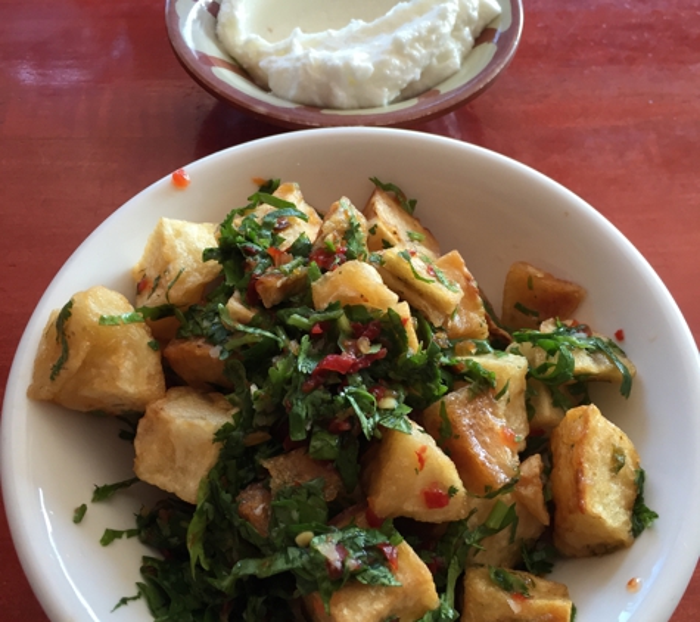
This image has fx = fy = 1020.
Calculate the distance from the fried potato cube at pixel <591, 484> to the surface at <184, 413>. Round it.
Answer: 10cm
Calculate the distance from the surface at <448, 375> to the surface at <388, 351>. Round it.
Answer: 2cm
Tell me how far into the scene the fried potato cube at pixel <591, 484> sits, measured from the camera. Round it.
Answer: 25cm
